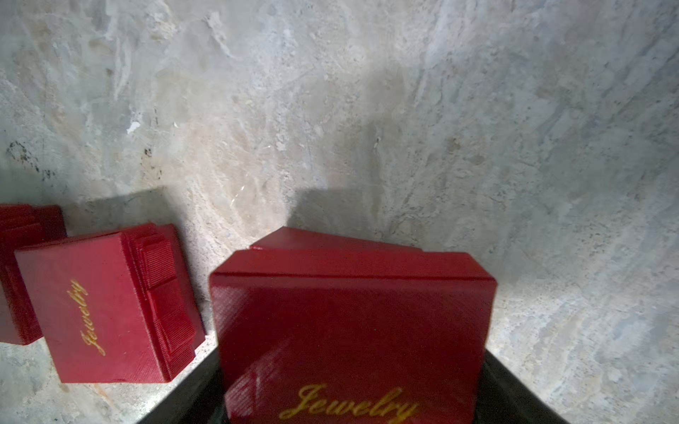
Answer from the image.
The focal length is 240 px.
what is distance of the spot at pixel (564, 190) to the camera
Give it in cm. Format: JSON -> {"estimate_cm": 11}
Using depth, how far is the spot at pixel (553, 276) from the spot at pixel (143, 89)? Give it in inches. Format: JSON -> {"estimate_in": 10}
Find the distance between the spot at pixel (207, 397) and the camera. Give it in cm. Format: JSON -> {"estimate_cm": 6}
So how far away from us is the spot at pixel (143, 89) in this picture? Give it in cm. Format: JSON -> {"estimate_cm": 14}
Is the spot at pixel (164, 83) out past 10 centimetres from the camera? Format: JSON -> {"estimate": true}
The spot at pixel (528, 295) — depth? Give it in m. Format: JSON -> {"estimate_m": 0.12}
